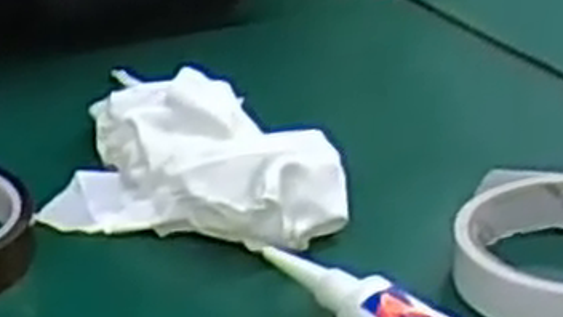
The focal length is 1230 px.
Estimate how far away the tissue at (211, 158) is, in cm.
50.9
